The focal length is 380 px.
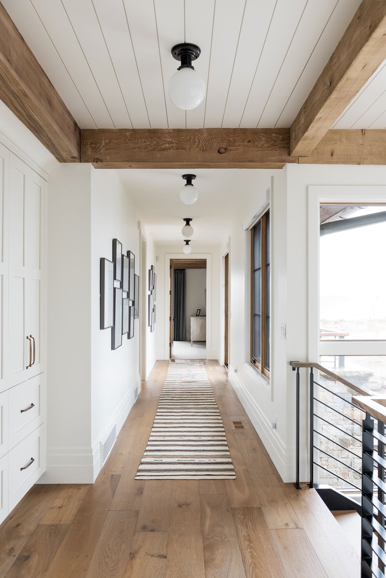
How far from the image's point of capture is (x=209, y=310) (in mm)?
7945

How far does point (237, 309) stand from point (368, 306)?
2.39 meters

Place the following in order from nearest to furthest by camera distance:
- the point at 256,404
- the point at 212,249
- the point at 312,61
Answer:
the point at 312,61
the point at 256,404
the point at 212,249

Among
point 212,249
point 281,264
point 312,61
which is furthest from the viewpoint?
point 212,249

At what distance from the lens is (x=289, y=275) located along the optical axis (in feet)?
8.60

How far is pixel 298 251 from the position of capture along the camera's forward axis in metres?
2.62

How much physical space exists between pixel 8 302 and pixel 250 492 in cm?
191

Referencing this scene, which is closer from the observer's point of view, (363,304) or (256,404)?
(363,304)

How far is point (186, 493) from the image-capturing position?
247 centimetres

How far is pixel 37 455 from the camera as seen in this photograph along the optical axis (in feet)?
8.02

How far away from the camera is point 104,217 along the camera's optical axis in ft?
9.81

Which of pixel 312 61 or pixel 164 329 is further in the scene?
pixel 164 329

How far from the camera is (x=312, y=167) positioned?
2646 millimetres

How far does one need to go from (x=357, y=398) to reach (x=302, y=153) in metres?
1.70

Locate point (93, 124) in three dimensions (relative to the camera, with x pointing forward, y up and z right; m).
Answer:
(2.47, 1.07, -0.64)

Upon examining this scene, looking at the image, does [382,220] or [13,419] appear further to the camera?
[382,220]

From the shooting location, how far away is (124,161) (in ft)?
8.30

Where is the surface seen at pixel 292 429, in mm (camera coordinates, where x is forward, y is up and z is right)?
(2604, -965, 679)

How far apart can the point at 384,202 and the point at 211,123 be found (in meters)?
1.36

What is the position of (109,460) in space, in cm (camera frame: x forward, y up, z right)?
(295, -133, -65)

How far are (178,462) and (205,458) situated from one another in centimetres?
22

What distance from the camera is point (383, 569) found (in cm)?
148

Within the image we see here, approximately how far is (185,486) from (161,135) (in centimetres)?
236
